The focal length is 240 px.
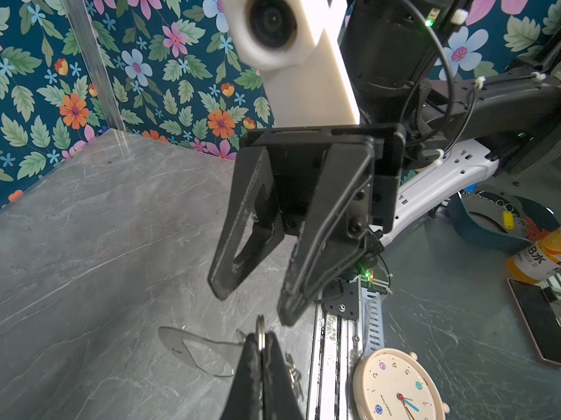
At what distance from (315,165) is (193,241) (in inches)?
17.39

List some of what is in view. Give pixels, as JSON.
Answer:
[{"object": "keyring", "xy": [260, 329]}]

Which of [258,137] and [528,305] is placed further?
[528,305]

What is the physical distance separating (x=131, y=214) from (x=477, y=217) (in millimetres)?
889

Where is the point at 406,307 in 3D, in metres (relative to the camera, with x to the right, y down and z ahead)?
(0.258, 0.189, 0.506)

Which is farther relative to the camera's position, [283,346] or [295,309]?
[283,346]

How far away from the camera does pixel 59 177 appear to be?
55.5cm

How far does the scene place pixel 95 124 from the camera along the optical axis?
27.20 inches

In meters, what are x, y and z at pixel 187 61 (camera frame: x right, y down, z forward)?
(-0.246, -0.365, 0.602)

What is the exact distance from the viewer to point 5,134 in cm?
47.4

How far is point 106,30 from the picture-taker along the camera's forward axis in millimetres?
584

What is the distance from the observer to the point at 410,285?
540 mm

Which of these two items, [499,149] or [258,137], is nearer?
[258,137]

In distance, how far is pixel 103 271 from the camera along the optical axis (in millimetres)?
434

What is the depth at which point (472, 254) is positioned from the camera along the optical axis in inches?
24.76

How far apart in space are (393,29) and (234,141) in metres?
0.629

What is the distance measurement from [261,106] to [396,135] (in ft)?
1.902

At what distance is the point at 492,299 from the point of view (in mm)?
555
